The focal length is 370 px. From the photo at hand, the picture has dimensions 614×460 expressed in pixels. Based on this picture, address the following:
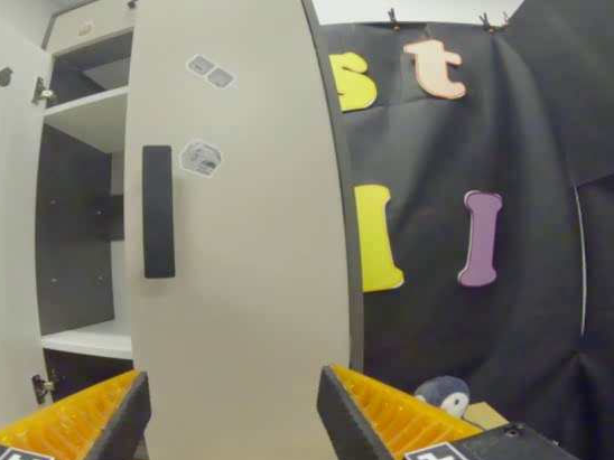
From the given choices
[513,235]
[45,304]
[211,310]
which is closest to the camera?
[211,310]

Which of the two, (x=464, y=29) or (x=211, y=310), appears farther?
(x=464, y=29)

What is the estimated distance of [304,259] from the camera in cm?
41.6

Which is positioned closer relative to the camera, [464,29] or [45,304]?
[45,304]

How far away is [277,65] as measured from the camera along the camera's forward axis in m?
0.428

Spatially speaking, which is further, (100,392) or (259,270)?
(259,270)

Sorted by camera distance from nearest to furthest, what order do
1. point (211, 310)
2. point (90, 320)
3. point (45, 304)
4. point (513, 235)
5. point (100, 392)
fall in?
1. point (100, 392)
2. point (211, 310)
3. point (45, 304)
4. point (90, 320)
5. point (513, 235)

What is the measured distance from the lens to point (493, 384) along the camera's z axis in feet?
3.060

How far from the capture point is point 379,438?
0.094m

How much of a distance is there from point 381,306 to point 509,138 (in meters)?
0.670

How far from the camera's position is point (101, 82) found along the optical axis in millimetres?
650

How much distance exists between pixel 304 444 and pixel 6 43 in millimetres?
825

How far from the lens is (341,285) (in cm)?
42.9

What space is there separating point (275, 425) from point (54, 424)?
0.375 meters

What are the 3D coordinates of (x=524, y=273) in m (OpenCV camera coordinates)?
(0.654, 0.138, 0.921)

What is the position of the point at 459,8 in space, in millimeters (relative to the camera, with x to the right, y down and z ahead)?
(657, -939, 1054)

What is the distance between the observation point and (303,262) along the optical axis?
0.415m

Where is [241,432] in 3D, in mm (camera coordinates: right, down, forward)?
(-65, 283, 374)

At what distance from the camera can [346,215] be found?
438 millimetres

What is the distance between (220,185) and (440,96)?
2.798ft

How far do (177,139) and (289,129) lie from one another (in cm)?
13.5

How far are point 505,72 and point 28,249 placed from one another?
136.4 cm

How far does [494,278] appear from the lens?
93.3cm
